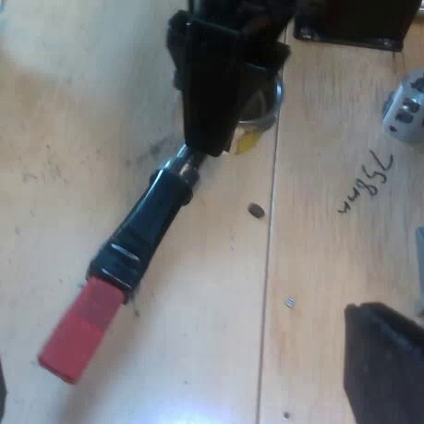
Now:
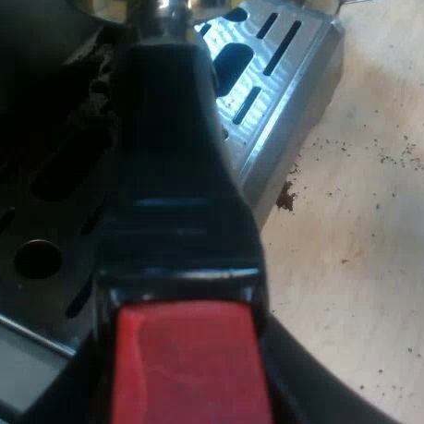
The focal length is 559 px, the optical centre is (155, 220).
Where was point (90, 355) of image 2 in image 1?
on the gripper
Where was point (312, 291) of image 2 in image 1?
out of view
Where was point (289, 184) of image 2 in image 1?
out of view
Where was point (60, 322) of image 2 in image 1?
out of view
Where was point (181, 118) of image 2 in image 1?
out of view
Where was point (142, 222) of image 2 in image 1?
moved
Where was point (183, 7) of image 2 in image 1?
out of view
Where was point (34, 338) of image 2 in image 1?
out of view
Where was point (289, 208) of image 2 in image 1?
out of view
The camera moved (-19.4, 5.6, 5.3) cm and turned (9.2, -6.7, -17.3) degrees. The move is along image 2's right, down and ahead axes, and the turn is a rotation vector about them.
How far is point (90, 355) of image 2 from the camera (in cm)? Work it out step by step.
Match in image 1: it moves with the camera, so can't triangulate
Depth by eye ≈ 9.4 cm
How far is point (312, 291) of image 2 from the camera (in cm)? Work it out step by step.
Match in image 1: out of view, so can't triangulate
Depth by eye ≈ 29.9 cm
